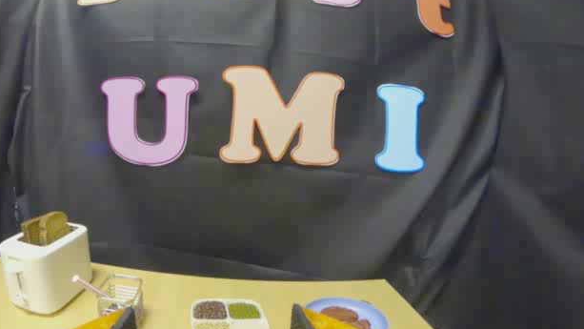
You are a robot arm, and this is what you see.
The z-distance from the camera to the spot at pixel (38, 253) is 40 cm.
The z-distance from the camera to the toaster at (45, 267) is 40 cm.
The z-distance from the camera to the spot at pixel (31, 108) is 74 cm.
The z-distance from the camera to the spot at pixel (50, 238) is 47 cm.
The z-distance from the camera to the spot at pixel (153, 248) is 84 cm.
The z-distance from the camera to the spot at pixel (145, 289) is 59 cm.
